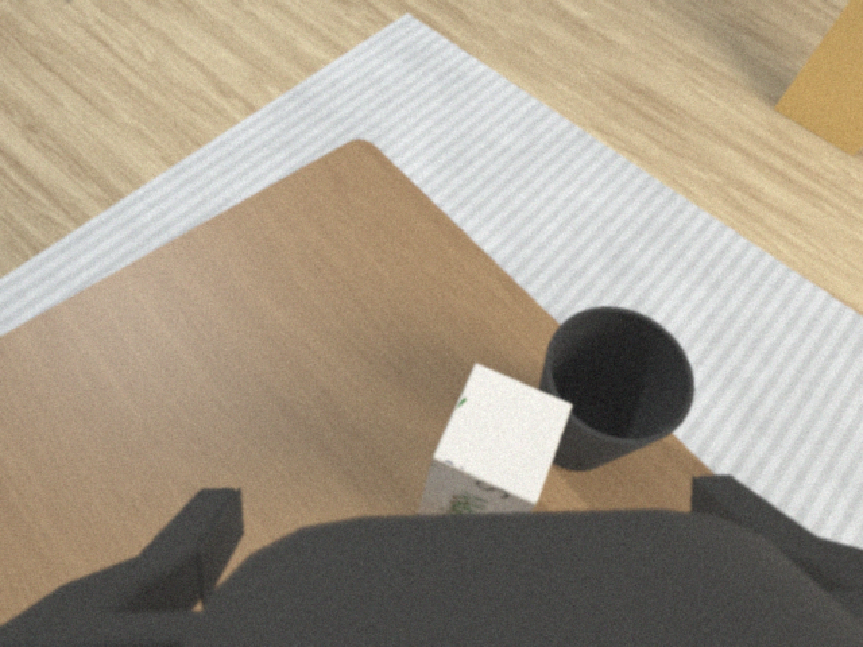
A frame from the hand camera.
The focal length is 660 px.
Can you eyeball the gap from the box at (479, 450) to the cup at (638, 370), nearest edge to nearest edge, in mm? 11
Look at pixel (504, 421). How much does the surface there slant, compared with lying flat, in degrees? 0
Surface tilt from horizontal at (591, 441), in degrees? 84
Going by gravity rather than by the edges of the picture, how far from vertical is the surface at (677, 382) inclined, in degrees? 8
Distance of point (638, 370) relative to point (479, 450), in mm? 156
